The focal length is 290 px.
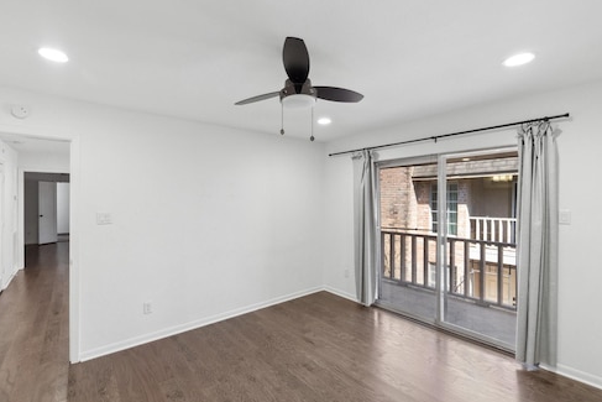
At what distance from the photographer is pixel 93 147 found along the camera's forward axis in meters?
2.73

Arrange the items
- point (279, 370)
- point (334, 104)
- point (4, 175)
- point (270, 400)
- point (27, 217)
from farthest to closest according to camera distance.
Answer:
point (27, 217), point (4, 175), point (334, 104), point (279, 370), point (270, 400)

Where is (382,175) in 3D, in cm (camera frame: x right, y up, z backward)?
(115, 36, -428)

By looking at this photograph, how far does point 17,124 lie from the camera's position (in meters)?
2.33

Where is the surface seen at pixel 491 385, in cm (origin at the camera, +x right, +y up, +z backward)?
(154, -150, -243)

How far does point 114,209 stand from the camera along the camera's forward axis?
2840 mm

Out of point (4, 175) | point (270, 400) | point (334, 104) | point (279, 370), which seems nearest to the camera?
point (270, 400)

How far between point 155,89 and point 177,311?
2361mm

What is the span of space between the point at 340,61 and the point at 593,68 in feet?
6.13

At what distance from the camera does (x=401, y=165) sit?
3.99 m

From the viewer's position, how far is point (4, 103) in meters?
2.28

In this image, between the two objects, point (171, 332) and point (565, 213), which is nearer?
point (565, 213)

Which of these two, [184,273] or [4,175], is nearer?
[184,273]

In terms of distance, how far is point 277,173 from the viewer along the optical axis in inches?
168

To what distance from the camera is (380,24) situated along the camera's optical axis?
165 centimetres

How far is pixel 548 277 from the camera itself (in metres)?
2.69

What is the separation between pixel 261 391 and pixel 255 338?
0.89m

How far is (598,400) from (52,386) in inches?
168

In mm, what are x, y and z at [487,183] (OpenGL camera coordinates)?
(2142, 189, -3527)

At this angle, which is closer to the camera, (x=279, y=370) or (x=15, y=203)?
(x=279, y=370)

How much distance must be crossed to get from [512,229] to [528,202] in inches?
38.0

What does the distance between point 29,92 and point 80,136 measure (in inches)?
19.1

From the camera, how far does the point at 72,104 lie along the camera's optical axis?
2.62m
